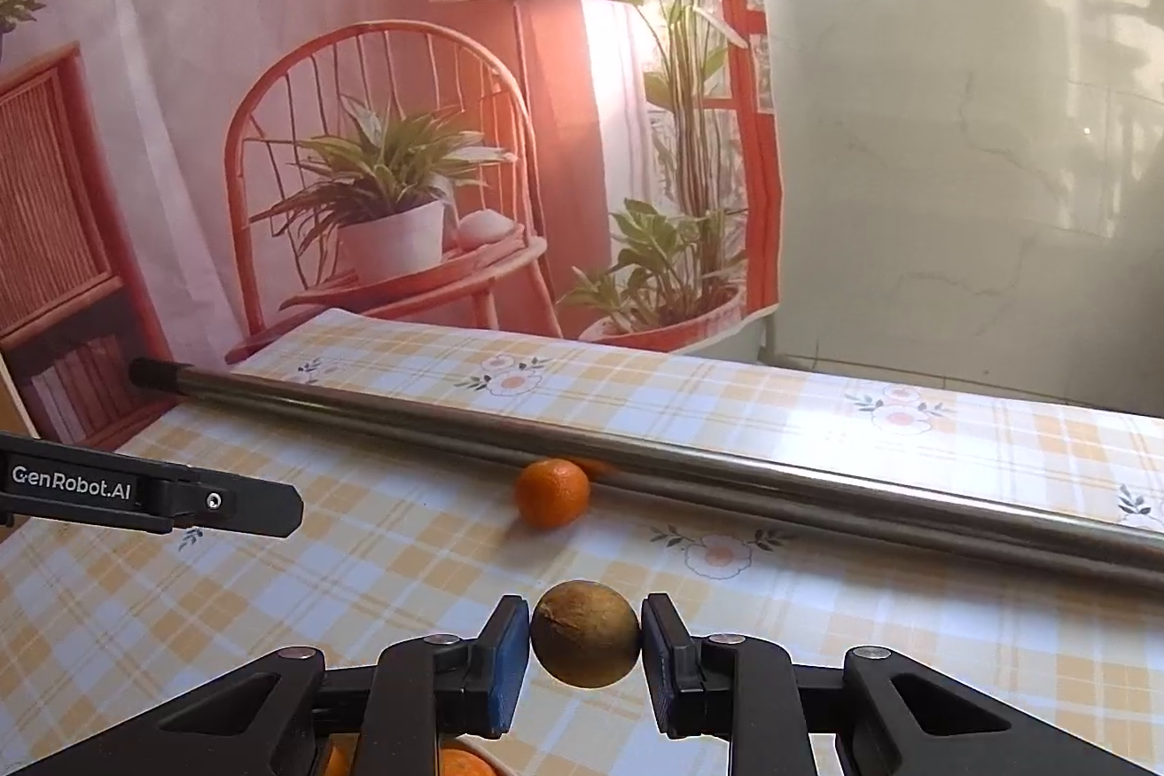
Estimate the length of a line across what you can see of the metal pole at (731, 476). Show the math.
Actual size ≈ 2.6 cm
Edge pixels: (725, 509), (735, 456)
Size in pixels = √((735 − 725)² + (509 − 456)²) = 54 px
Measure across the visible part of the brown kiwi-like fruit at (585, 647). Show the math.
Actual size ≈ 2.1 cm
Edge pixels: (585, 581), (585, 687)
Size in pixels = 687 − 581 = 106 px
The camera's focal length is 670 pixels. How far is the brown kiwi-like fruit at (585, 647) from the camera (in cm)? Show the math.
Depth = focal length × actual size ÷ size in pixels = 670 × 2.1 ÷ 106 = 13.3 cm
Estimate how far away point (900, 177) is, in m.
1.09
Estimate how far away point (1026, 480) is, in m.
0.31
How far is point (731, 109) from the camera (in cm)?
97.5
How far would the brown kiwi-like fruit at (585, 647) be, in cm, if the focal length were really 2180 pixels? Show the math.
Depth = focal length × actual size ÷ size in pixels = 2180 × 2.1 ÷ 106 = 43.2 cm
